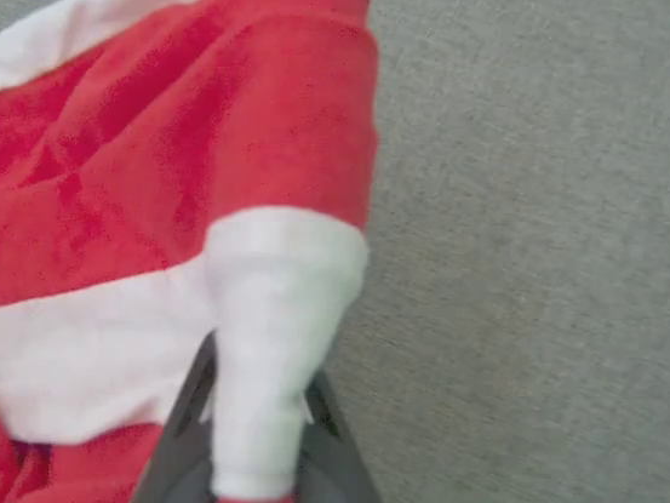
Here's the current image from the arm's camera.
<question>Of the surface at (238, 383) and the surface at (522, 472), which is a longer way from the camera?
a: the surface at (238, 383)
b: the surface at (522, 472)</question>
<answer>b</answer>
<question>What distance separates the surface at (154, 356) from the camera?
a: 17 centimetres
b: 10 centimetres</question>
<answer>b</answer>
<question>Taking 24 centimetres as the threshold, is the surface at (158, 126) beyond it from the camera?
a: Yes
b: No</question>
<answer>b</answer>
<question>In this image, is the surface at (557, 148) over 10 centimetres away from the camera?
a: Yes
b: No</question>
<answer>a</answer>
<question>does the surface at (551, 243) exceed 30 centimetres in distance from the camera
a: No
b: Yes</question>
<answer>a</answer>
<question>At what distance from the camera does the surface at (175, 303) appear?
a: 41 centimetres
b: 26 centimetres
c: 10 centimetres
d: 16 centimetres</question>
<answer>c</answer>
